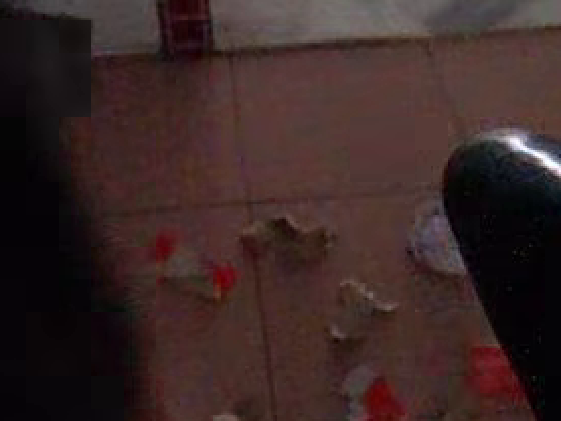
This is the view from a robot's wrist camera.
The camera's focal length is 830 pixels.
Measure the straight-line distance from the spot at pixel [221, 29] to the spot at pixel [511, 39]. (Unit: cm)
39.6 centimetres
How far is the spot at pixel [235, 268] away from the spot at pixel [525, 148], in cm?
84.9 centimetres
depth of the spot at pixel [525, 148]
(Unit: cm)
9.4 centimetres
The spot at pixel [337, 341] — depth, in cm?
89.4 centimetres
The spot at pixel [511, 39] — depth, in cm?
116.3 centimetres
depth of the spot at pixel [235, 268]
(Unit: cm)
93.6 centimetres
